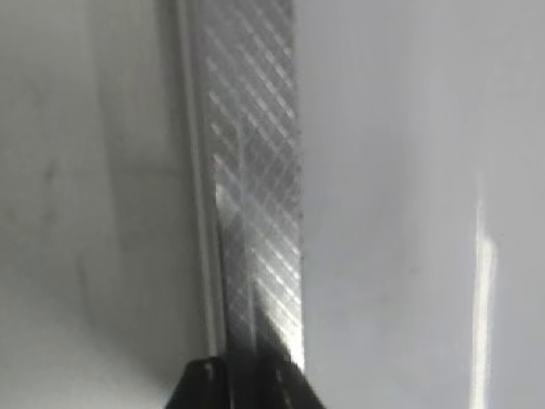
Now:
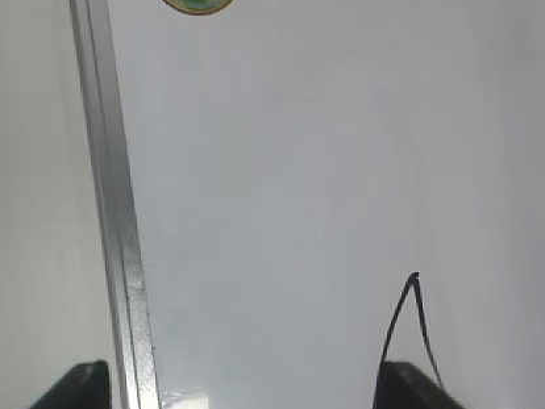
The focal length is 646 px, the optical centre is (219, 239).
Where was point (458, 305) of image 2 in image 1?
out of view
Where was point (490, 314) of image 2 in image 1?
out of view
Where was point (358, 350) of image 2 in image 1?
out of view
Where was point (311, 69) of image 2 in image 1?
out of view
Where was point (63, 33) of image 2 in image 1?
out of view
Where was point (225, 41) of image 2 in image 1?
out of view
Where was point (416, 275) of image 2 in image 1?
out of view
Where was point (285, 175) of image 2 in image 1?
out of view
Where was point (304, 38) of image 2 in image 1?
out of view
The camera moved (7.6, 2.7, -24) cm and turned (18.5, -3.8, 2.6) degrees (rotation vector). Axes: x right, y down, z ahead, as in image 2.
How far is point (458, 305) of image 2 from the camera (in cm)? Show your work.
Match in image 1: out of view, so can't triangulate
Estimated depth: about 40.3 cm
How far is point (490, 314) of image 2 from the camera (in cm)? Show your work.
Match in image 1: out of view, so can't triangulate
Estimated depth: about 40.8 cm
